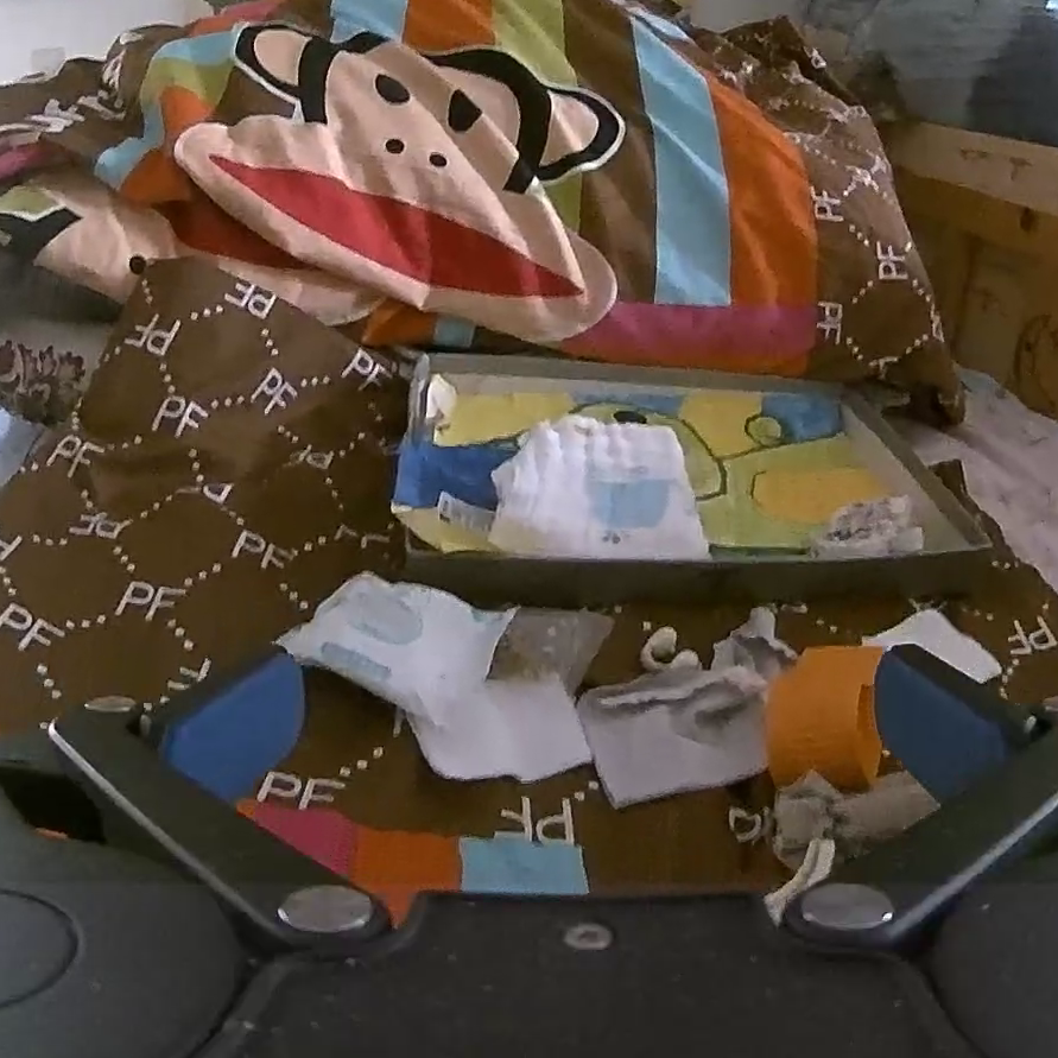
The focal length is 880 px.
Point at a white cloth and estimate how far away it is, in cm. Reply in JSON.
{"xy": [581, 491], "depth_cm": 54.3}
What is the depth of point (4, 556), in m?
0.405
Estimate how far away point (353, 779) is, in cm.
35.2
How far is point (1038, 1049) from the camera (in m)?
0.040
